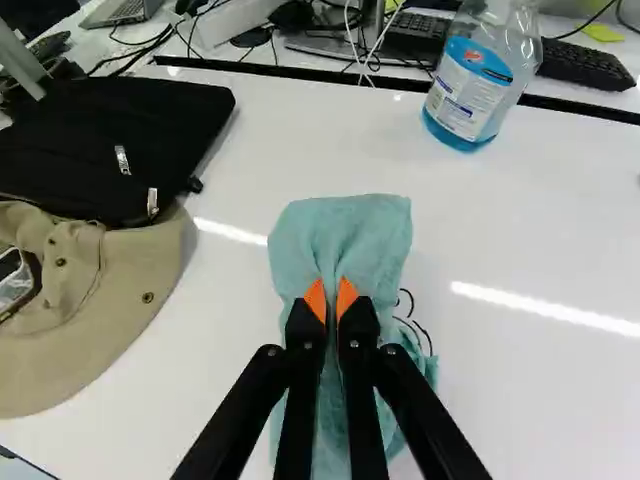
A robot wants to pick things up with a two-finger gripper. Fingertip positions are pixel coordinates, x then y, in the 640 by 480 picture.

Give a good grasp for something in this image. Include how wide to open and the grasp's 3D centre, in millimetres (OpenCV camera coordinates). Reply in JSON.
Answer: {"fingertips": [[110, 161], [137, 154]], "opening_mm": 32, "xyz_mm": [-253, -113, 290]}

